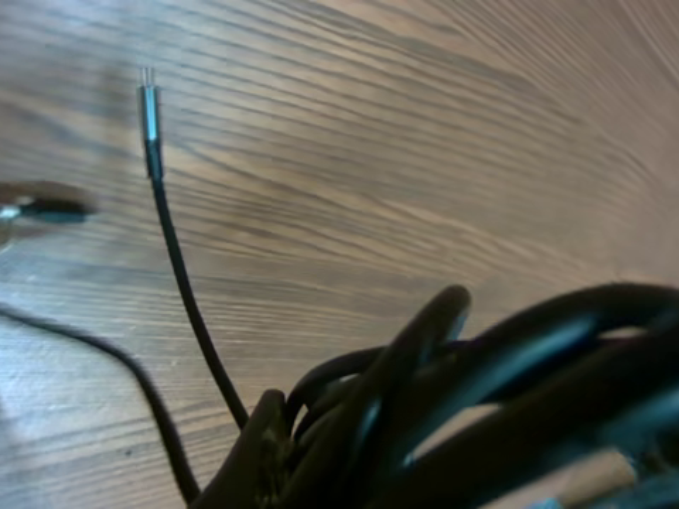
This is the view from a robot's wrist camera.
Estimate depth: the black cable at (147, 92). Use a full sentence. The distance from the camera to the black cable at (147, 92) is 21.8 centimeters.
